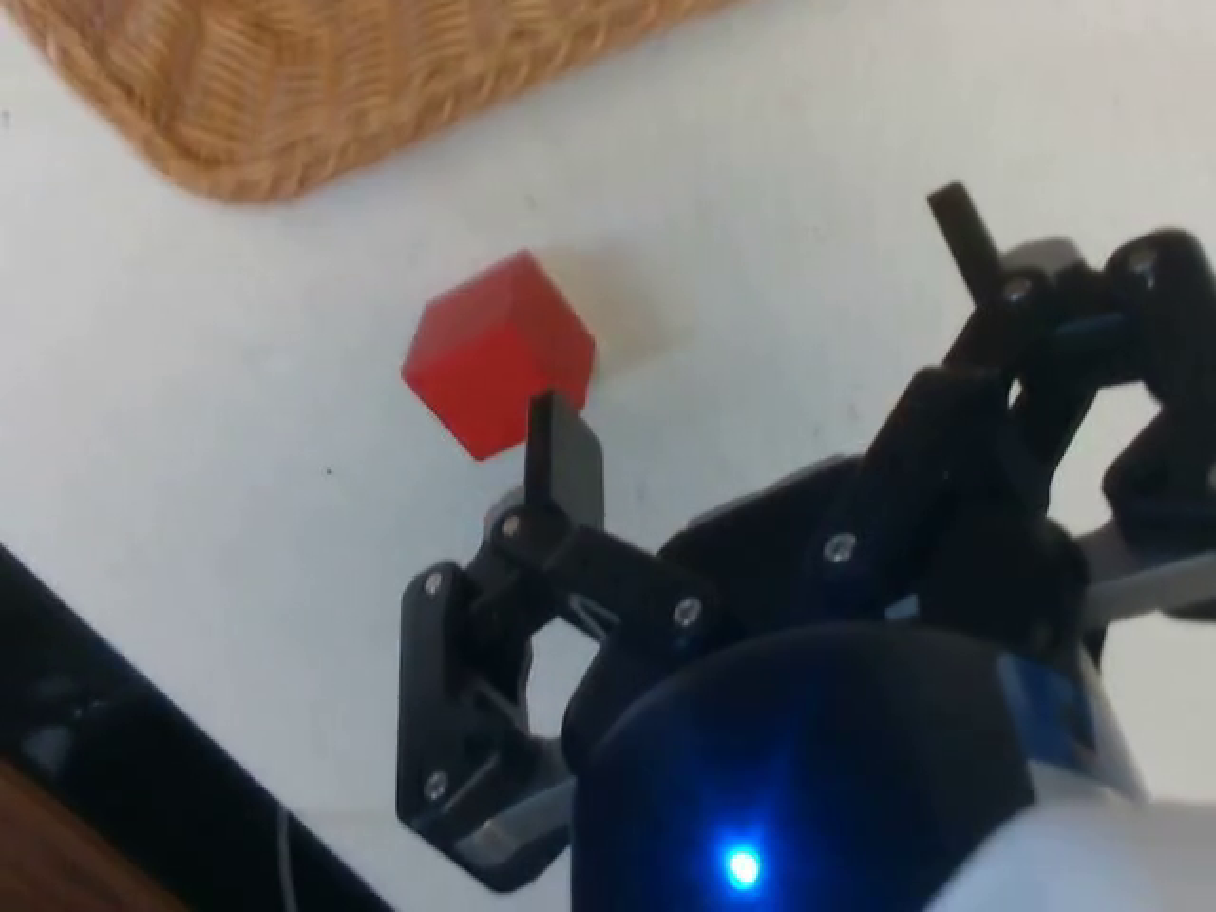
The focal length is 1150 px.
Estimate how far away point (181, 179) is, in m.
0.360
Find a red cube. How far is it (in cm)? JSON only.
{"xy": [500, 341], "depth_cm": 40.3}
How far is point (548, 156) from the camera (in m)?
0.409
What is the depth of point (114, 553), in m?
0.565
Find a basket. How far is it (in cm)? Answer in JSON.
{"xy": [255, 99], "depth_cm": 37.1}
